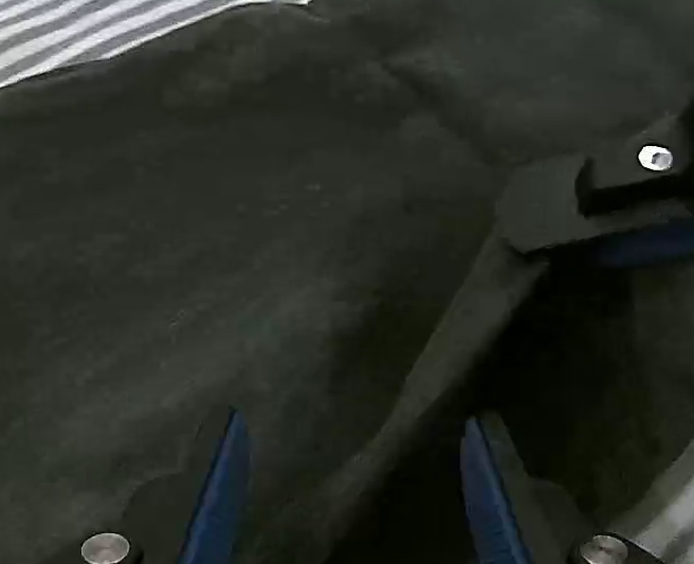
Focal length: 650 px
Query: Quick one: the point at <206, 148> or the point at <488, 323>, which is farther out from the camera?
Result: The point at <206, 148>
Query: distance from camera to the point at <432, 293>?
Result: Approx. 185 millimeters
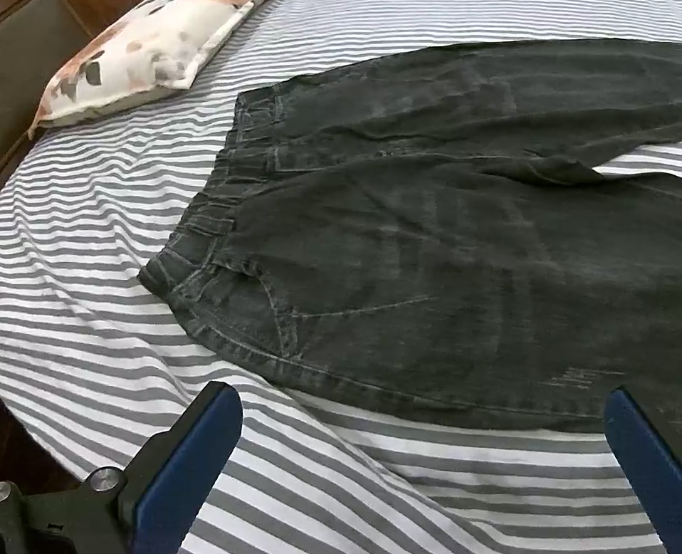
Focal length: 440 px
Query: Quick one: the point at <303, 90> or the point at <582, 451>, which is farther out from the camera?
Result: The point at <303, 90>
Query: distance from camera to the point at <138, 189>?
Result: Approx. 481 millimeters
